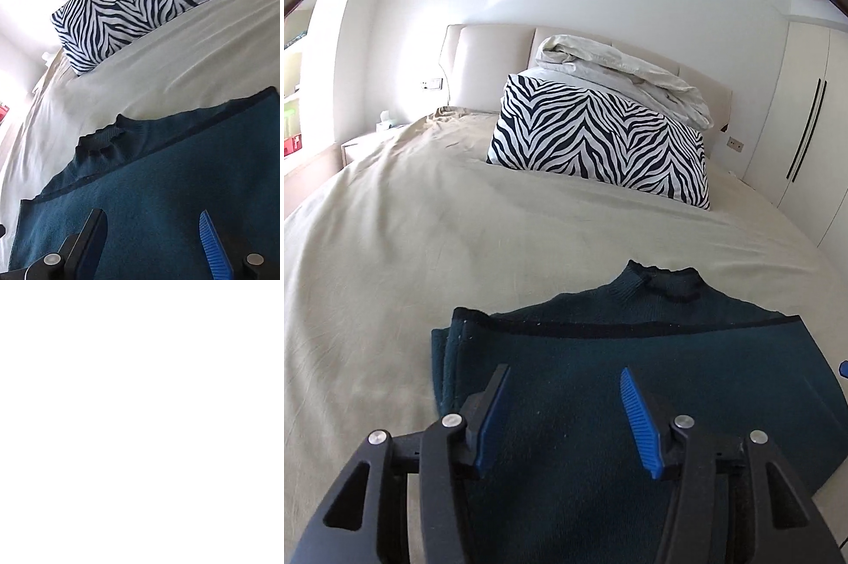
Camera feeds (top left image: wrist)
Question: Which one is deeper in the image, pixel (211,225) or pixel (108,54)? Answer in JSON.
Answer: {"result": "pixel (108,54)"}

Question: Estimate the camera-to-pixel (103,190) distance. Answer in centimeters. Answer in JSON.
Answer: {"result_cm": 29.8}

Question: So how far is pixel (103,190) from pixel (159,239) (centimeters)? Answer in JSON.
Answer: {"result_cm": 11.9}

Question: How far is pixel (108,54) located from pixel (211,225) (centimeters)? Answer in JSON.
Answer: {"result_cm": 69.2}

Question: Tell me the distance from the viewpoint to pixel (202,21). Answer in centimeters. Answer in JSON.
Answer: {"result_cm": 43.1}

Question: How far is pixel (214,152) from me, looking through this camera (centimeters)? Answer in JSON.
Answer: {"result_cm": 22.3}

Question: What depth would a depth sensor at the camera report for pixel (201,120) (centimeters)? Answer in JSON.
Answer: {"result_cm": 26.1}

